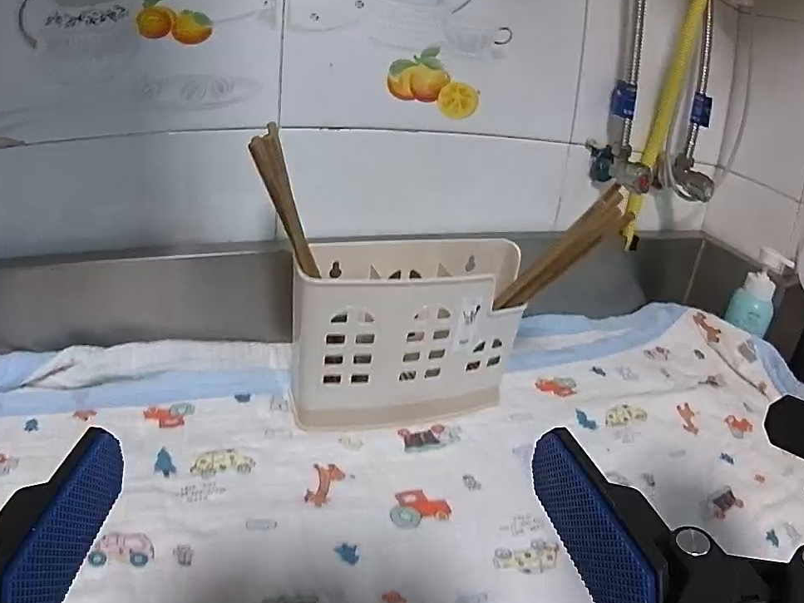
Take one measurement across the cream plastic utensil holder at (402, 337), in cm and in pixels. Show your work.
Actual size ≈ 15.6 cm
Edge pixels: (404, 241), (409, 423)
Apparent size = √((409 − 404)² + (423 − 241)²) = 182 px
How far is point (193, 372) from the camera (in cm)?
46.1
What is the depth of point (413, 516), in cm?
33.9
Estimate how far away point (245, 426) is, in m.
0.42
